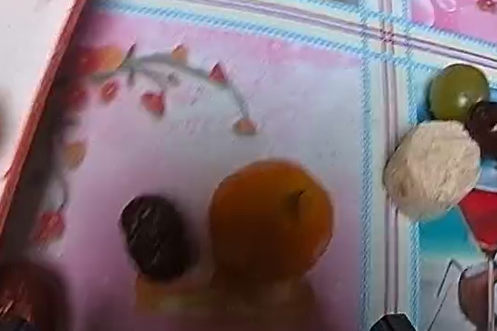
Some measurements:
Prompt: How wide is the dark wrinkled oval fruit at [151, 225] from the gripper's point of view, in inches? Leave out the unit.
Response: 0.7

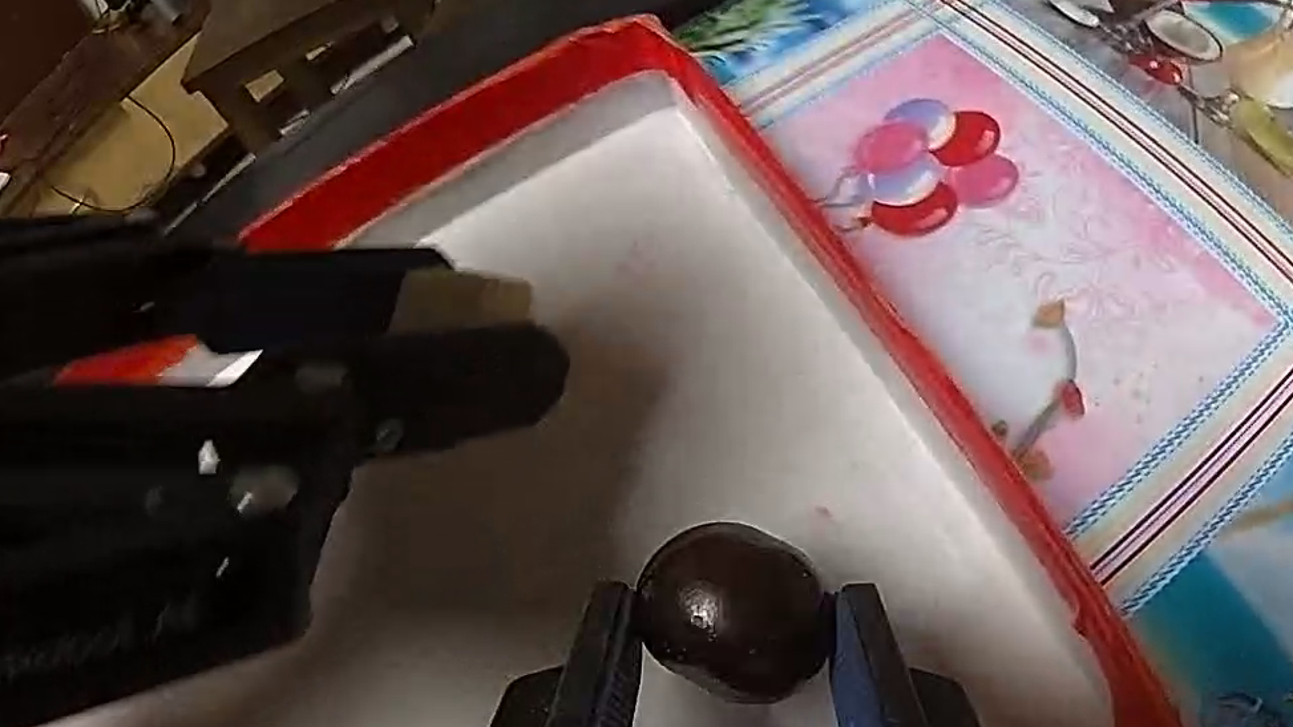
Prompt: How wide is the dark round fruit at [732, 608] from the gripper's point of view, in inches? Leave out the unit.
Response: 1.2

